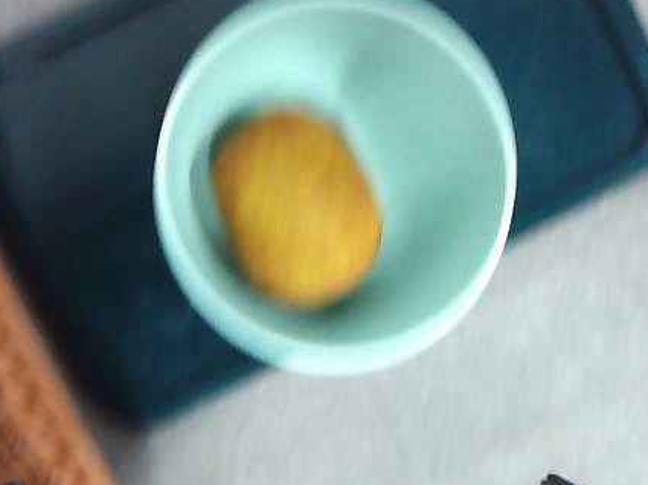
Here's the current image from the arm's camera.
The true width of the brownish-orange fruit is 2.2 in.
The brownish-orange fruit appears at a camera distance of 9.5 in.
Measured point to point, the brownish-orange fruit at (298, 208) and the mint-green bowl at (442, 118) are 2.6 in apart.
